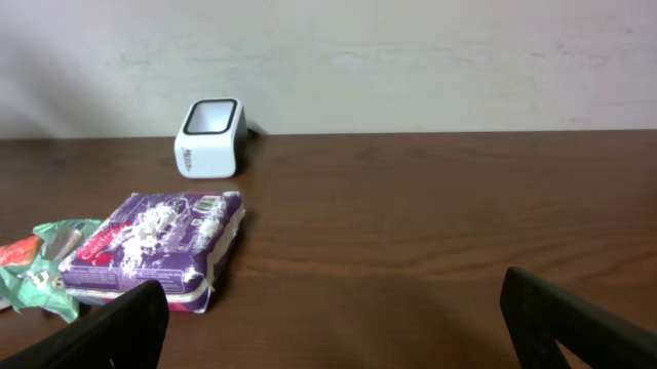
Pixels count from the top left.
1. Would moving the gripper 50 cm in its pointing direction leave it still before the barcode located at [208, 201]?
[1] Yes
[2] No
[2] No
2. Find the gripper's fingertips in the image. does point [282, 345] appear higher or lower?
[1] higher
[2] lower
[2] lower
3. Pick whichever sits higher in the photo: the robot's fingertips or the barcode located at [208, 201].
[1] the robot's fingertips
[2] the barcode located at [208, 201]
[2] the barcode located at [208, 201]
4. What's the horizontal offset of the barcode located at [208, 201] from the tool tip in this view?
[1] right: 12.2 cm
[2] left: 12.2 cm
[2] left: 12.2 cm
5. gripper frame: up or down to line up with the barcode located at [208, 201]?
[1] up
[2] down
[2] down
